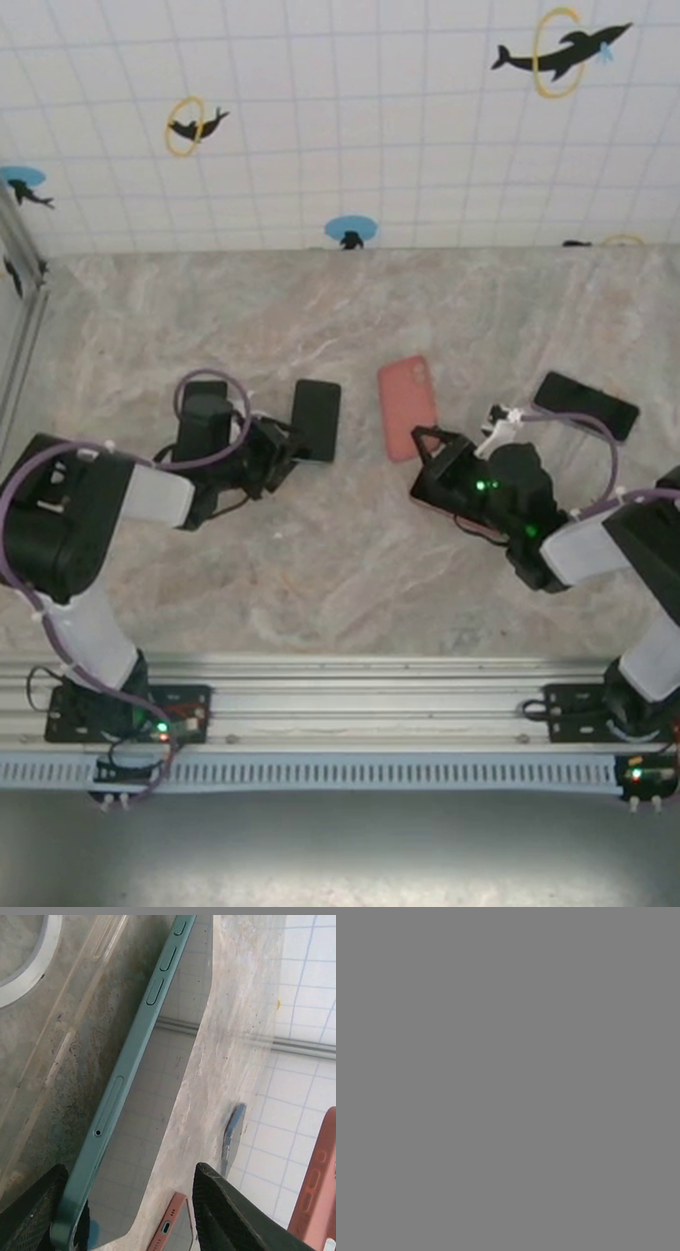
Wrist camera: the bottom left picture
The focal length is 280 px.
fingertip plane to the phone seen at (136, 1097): 50 millimetres
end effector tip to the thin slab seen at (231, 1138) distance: 356 millimetres
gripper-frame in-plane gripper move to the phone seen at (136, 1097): right 3 millimetres, then up 3 millimetres
